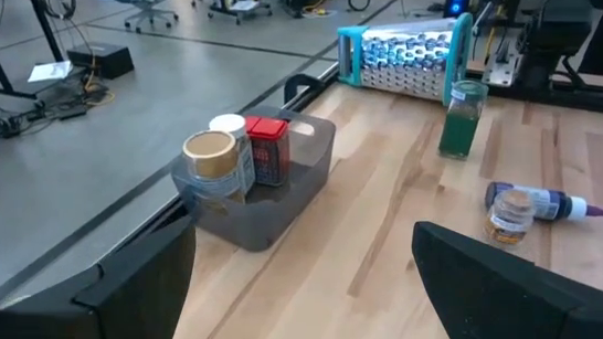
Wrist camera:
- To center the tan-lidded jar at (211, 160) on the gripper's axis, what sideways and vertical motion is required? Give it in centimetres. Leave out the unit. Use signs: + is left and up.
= [+7.2, -5.6]
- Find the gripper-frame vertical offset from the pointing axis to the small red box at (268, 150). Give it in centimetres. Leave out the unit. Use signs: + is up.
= -6.3
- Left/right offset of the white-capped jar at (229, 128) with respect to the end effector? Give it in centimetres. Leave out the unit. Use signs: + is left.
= +5.8
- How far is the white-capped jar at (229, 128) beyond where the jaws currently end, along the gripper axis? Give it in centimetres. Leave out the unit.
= 28.3
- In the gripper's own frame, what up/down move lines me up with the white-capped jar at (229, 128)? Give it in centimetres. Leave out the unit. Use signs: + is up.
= -3.2
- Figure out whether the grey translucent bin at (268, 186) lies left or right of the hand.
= left
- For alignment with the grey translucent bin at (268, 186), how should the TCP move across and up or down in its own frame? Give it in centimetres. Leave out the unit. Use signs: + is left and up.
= [+1.6, -11.0]
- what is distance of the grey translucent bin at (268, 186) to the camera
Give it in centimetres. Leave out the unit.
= 43.9
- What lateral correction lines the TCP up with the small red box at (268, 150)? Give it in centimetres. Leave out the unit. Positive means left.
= +1.6
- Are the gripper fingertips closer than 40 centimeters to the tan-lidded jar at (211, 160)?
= yes
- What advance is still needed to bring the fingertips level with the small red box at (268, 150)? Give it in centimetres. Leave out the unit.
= 30.4
